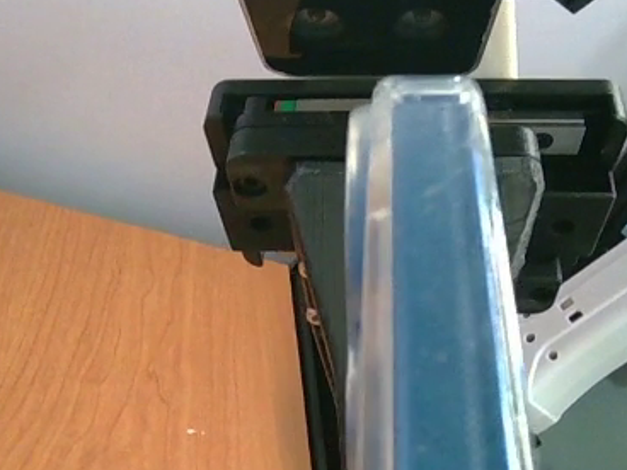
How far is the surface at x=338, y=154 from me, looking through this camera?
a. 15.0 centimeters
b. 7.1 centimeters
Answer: a. 15.0 centimeters
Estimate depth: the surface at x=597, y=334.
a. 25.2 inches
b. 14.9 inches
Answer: b. 14.9 inches
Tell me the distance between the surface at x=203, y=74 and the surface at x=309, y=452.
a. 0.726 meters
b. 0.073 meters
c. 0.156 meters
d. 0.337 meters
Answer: d. 0.337 meters
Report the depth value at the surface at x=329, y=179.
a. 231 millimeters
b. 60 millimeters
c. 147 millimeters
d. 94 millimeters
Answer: c. 147 millimeters
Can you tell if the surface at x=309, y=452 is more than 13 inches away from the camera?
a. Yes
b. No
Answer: a. Yes
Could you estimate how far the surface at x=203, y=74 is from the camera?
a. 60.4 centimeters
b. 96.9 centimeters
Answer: a. 60.4 centimeters
